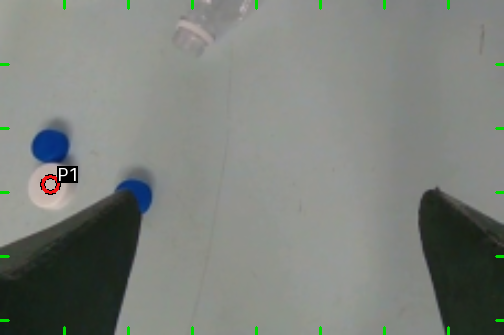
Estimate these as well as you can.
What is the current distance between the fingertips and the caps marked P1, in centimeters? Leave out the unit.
32.5
